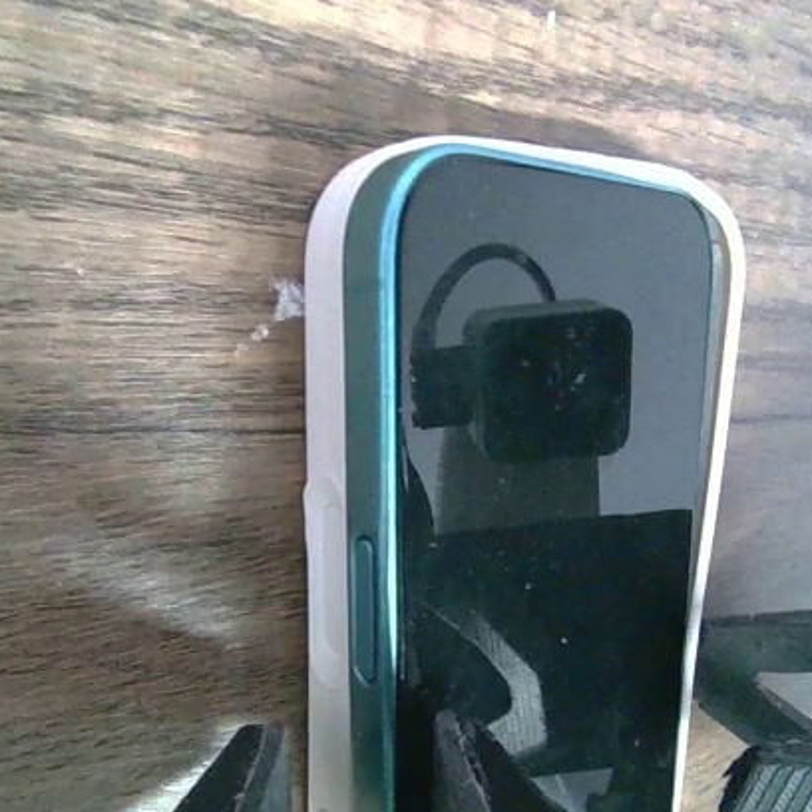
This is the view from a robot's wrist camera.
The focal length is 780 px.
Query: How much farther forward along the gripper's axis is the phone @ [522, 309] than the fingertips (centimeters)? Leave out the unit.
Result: 2.2
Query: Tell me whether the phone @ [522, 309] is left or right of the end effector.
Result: right
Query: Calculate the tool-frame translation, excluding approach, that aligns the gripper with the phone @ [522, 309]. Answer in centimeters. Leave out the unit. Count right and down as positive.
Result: 1.9, -5.1
